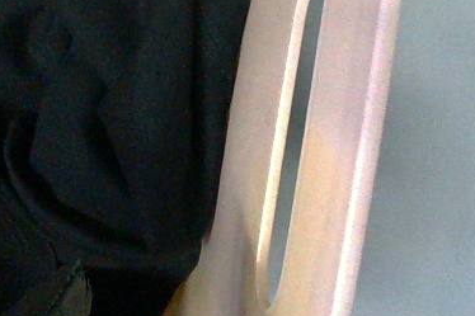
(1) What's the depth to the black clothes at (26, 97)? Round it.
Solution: About 24 cm.
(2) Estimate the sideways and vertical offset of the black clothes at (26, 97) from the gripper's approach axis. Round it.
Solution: Left: 11 cm, then down: 3 cm.
